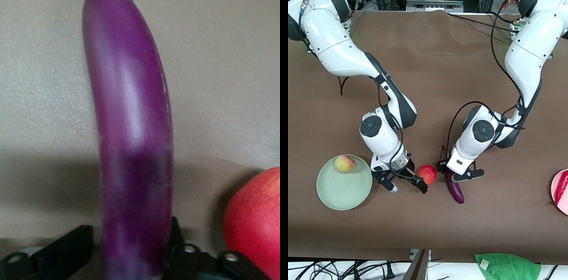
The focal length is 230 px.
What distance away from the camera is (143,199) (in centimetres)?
10.6

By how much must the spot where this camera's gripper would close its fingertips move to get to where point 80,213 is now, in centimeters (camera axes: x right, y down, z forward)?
(-2.8, -1.9, -2.5)

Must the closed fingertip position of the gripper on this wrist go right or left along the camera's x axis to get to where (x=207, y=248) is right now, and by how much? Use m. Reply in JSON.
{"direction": "right", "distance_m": 0.058}

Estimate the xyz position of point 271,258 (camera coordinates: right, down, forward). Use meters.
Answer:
(0.067, 0.060, 0.112)

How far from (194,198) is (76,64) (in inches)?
4.65

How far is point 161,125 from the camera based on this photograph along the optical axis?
0.353 feet

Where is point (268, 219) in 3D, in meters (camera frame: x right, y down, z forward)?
(0.067, 0.042, 0.117)

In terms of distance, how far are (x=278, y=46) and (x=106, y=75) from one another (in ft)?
0.483

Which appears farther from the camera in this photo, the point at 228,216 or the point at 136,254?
the point at 228,216

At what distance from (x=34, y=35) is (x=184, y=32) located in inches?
3.77

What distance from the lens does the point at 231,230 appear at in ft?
0.431

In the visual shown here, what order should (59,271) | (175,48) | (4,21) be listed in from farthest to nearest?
1. (175,48)
2. (4,21)
3. (59,271)

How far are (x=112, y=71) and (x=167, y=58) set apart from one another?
0.062m

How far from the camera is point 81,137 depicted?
138mm

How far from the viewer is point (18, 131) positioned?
130 millimetres

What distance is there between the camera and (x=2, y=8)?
5.01 inches

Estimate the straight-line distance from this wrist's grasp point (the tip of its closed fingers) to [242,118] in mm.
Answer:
117

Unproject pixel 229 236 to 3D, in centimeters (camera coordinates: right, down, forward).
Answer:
(5.3, 5.8, 13.3)

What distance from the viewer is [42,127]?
13.3cm

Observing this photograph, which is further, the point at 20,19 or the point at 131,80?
the point at 20,19

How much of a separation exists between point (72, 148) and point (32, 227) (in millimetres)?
52

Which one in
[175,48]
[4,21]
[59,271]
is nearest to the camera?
[59,271]

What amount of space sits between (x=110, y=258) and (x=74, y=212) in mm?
38

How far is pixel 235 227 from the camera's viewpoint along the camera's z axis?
5.07 inches

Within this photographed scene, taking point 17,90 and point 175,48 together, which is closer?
point 17,90

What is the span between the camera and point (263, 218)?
0.119 m
